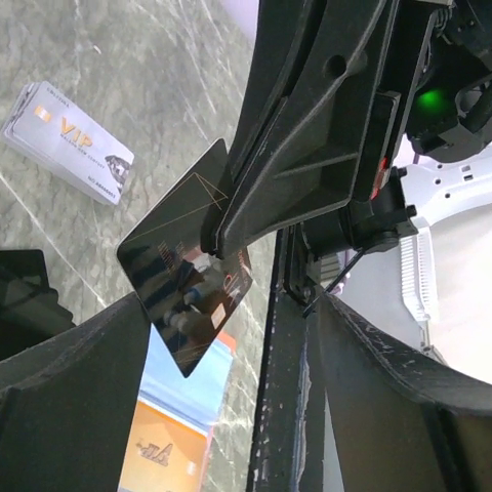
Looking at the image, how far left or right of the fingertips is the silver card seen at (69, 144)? left by 13 cm
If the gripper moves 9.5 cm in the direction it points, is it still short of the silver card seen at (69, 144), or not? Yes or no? yes
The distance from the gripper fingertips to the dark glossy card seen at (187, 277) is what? 2 cm
